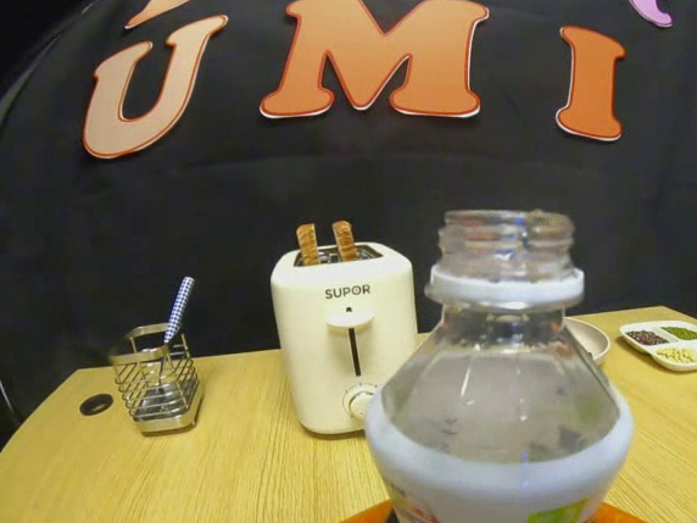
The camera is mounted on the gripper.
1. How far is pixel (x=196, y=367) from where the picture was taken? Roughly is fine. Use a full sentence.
The depth of pixel (x=196, y=367) is 45 centimetres.
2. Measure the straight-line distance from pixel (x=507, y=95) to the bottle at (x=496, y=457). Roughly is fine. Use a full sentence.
In the real scene, pixel (x=507, y=95) and the bottle at (x=496, y=457) are separated by 63 centimetres, point to point.
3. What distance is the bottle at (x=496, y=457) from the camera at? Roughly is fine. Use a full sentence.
The bottle at (x=496, y=457) lies at roughly 6 centimetres from the camera.
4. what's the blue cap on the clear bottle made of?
there's no cap, the bottle is open
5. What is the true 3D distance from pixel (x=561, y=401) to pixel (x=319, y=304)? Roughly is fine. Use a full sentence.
Pixel (x=319, y=304) lies at a distance from pixel (x=561, y=401) of about 22 centimetres.
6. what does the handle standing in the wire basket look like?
it has a blue and white checked pattern.
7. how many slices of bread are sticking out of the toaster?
two slices
